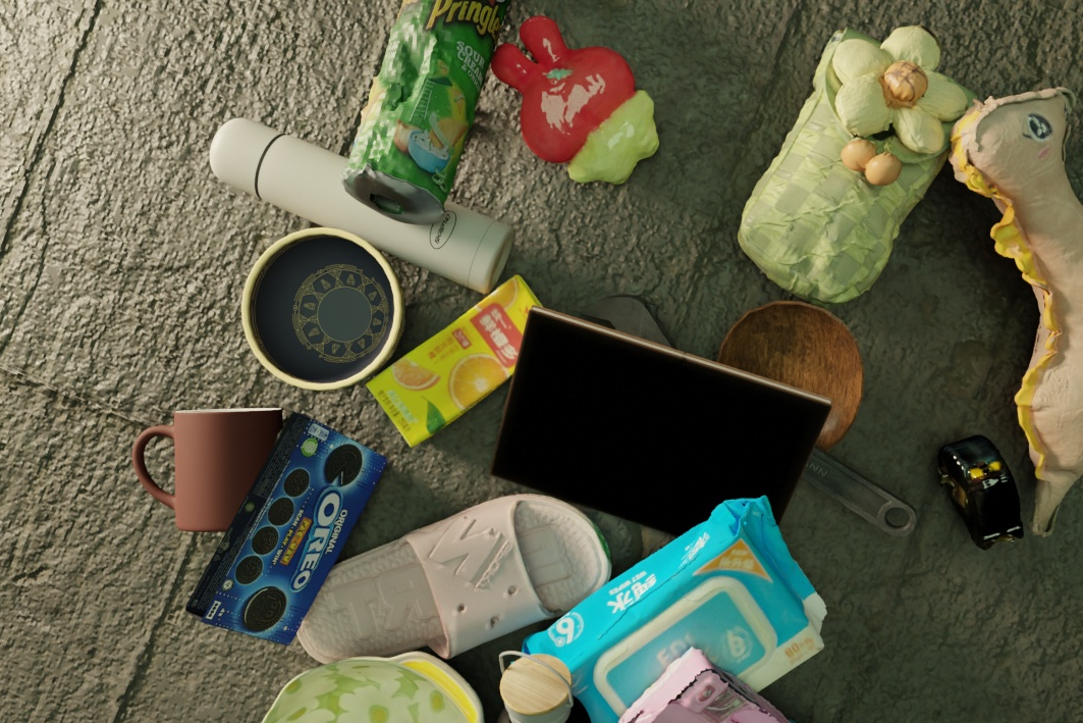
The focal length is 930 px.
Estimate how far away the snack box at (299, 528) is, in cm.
65.2
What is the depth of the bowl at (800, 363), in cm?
66.1
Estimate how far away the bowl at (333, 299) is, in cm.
67.4
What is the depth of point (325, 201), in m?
0.652
